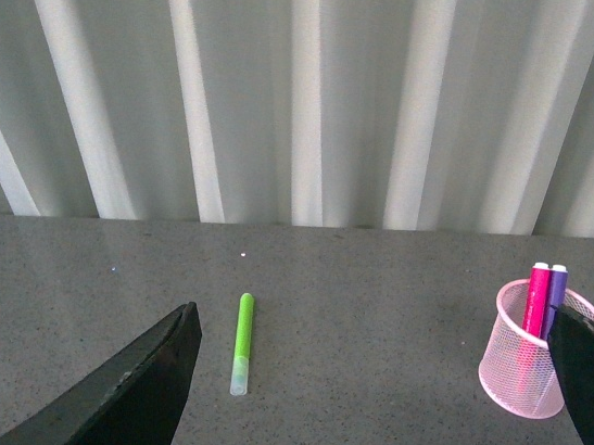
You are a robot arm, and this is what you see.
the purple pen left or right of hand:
right
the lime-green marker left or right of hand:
left
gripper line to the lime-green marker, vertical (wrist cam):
0.26 m down
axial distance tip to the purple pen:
0.21 m
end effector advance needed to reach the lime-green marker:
0.23 m
